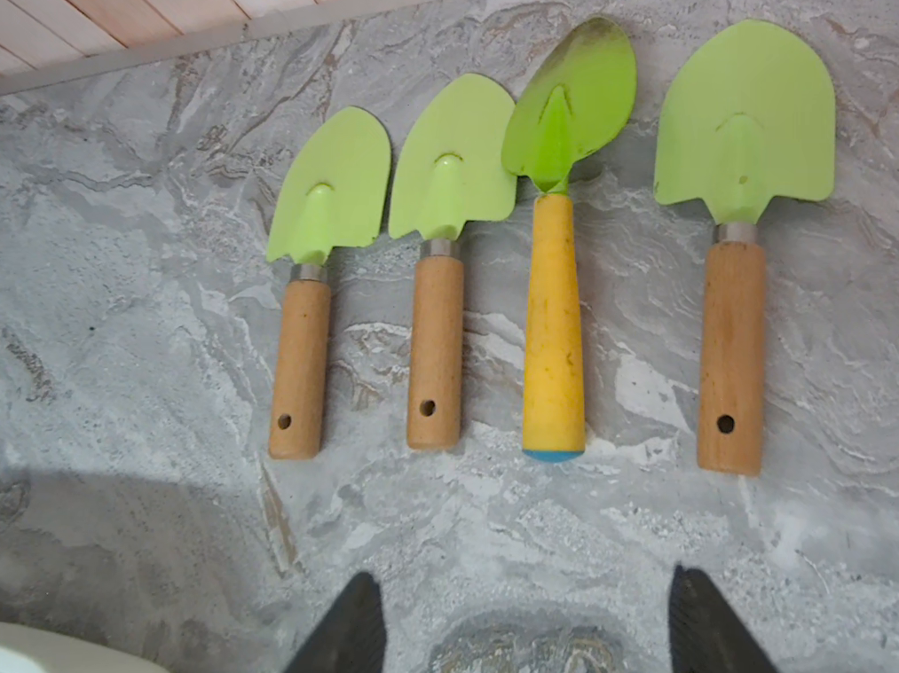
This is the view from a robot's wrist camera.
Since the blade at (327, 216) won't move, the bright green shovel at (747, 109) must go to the left in the image to meet it.
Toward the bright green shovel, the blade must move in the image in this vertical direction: up.
